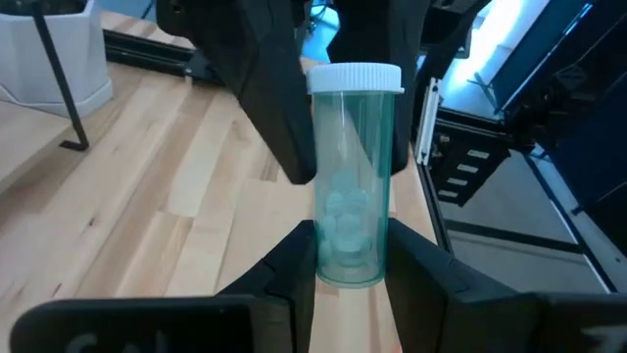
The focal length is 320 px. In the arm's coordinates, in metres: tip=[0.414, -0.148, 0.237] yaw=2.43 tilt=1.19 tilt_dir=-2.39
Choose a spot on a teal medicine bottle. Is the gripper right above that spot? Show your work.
Teal medicine bottle: pixel (349, 186)
Spot straight below the gripper: (345, 235)
Offset right in the picture ≈ -0.007 m
Offset up in the picture ≈ -0.004 m
Picture right, in the arm's axes = (cos(yaw), sin(yaw)) = (cos(2.43), sin(2.43)) = (-0.757, 0.653)
Picture up, in the arm's axes = (-sin(yaw), cos(yaw)) = (-0.653, -0.757)
Move = offset right · picture right + offset up · picture up = -0.007 · (-0.757, 0.653) + (-0.004) · (-0.653, -0.757) = (0.008, -0.002) m
Target = tip + move = (0.414, -0.148) + (0.008, -0.002) = (0.422, -0.150) m
Distance to move = √(0.008² + (-0.002)²) = 0.008 m
Lined up (within 0.02 m)? 0.008 < 0.02, so yes
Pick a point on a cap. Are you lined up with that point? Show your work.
Cap: pixel (355, 80)
Spot straight below the gripper: (345, 235)
Offset right in the picture ≈ -0.014 m (as if seen from straight overhead; perspective puts the point's pixel right of the landing spot)
Offset up in the picture ≈ 0.008 m
Picture right, in the arm's axes = (cos(yaw), sin(yaw)) = (cos(2.43), sin(2.43)) = (-0.757, 0.653)
Picture up, in the arm's axes = (-sin(yaw), cos(yaw)) = (-0.653, -0.757)
Move = offset right · picture right + offset up · picture up = -0.014 · (-0.757, 0.653) + 0.008 · (-0.653, -0.757) = (0.005, -0.015) m
Target = tip + move = (0.414, -0.148) + (0.005, -0.015) = (0.419, -0.163) m
Distance to move = √(0.005² + (-0.015)²) = 0.016 m
Lined up (within 0.02 m)? 0.016 < 0.02, so yes
